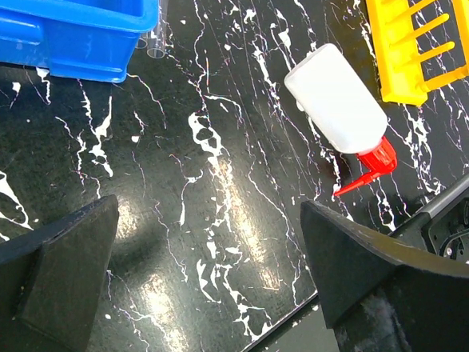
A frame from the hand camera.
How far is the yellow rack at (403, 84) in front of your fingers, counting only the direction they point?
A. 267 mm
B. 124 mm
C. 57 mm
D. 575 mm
A.
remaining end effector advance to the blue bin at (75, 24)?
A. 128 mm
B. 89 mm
B.
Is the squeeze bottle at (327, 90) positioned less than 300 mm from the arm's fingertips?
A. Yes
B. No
A.
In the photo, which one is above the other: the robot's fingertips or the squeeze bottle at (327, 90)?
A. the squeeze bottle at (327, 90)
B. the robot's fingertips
A.
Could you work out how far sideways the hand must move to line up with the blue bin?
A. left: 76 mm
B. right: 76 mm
A.
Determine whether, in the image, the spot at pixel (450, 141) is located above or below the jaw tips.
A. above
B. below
A.
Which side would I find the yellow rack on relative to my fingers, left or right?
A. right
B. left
A.
